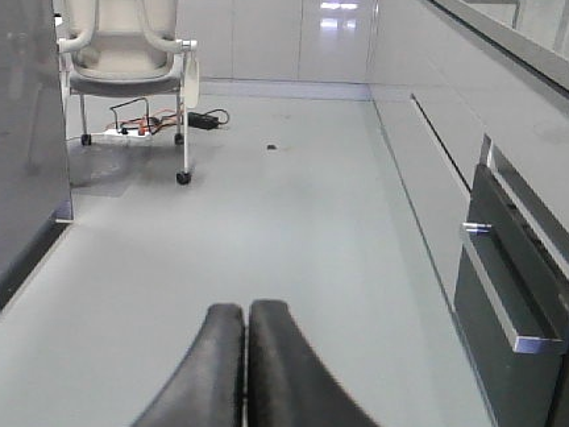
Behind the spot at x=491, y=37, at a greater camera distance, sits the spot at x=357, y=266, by 0.72 meters.
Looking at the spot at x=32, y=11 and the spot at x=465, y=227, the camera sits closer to the spot at x=465, y=227.
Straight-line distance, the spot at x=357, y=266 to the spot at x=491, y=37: 0.91 meters.
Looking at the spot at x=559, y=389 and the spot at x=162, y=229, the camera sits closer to the spot at x=559, y=389.
